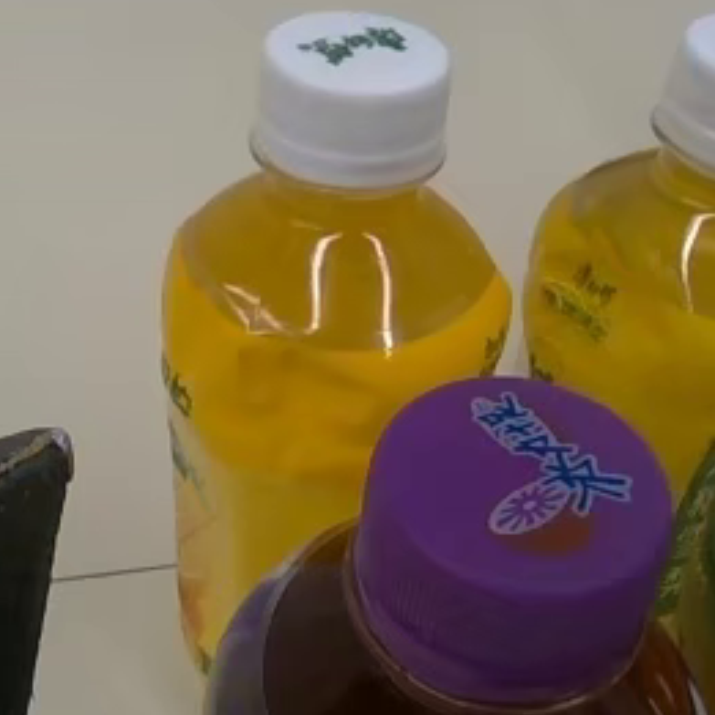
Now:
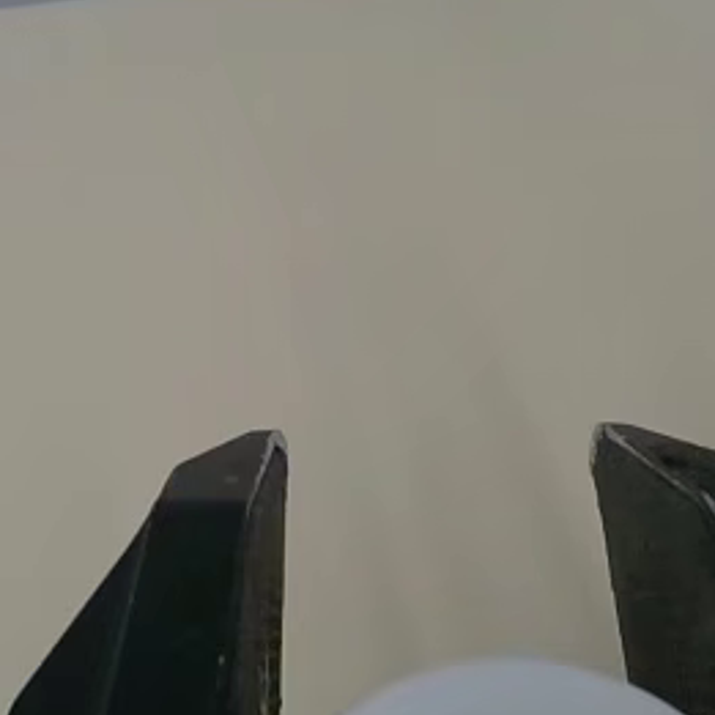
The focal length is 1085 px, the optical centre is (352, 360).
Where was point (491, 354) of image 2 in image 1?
hidden
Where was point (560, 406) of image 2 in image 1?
hidden
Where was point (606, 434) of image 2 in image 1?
on the gripper
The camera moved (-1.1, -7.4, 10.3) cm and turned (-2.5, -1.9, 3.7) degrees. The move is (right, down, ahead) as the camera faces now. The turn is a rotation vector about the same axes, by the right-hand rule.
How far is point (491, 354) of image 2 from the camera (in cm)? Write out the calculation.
In image 1: hidden, so can't triangulate
Estimated depth ≈ 29.3 cm
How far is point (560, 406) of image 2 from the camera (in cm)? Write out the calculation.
In image 1: hidden, so can't triangulate
Estimated depth ≈ 27.9 cm
